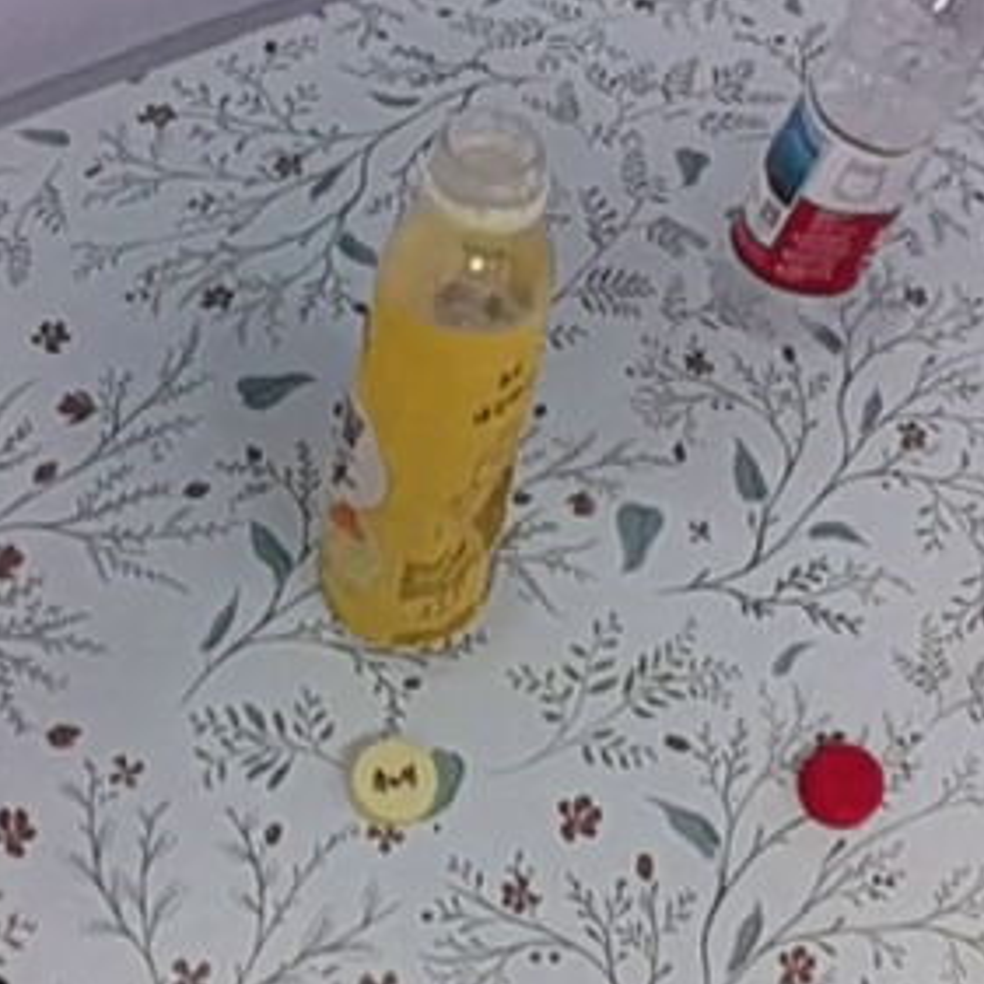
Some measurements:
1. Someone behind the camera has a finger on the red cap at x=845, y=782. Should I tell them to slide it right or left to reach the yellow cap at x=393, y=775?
left
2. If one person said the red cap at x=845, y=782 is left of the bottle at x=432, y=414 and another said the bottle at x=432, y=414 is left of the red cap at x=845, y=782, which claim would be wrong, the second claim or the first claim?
the first claim
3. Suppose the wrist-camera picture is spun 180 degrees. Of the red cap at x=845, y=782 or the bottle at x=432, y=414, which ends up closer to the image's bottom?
the bottle
